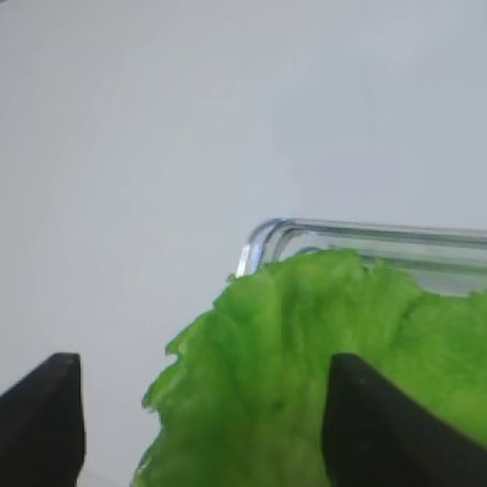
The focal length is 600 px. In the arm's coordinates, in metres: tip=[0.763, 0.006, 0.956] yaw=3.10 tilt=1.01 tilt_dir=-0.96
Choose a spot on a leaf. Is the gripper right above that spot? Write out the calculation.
Leaf: pixel (286, 381)
Going straight down, the gripper lands at: (445, 441)
Offset right in the image ≈ -0.008 m
Offset up in the image ≈ 0.011 m
Image right, in the arm's axes = (cos(yaw), sin(yaw)) = (cos(3.10), sin(3.10)) = (-0.999, 0.042)
Image up, in the arm's axes = (-sin(yaw), cos(yaw)) = (-0.042, -0.999)
Move = offset right × image right + offset up × image up = -0.008 × (-0.999, 0.042) + 0.011 × (-0.042, -0.999) = (0.008, -0.011) m
Target = tip + move = (0.763, 0.006) + (0.008, -0.011) = (0.771, -0.005) m
Length of the move = √(0.008² + (-0.011)²) = 0.014 m
Lined up (within 0.02 m)? 0.014 < 0.02, so yes
